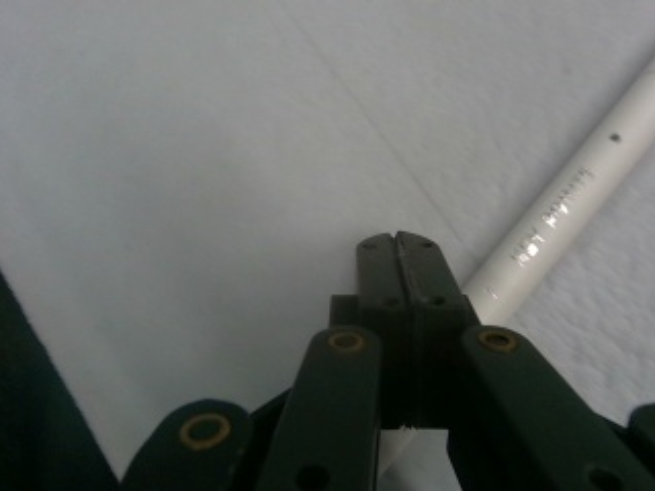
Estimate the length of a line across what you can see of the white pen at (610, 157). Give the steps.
Physical span ≈ 1.2 cm
Edges: (588, 139), (626, 171)
Span in the image = √((626 - 588)² + (171 - 139)²) = 50 px
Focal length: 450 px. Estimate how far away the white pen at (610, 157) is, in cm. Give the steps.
Depth = focal length · physical span / span in the image = 450 · 1.2 / 50 = 10.8 cm
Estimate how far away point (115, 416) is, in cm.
11.8
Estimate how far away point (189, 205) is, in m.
0.122
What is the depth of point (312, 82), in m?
0.123
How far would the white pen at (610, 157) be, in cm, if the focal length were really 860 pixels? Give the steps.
Depth = focal length · physical span / span in the image = 860 · 1.2 / 50 = 20.6 cm
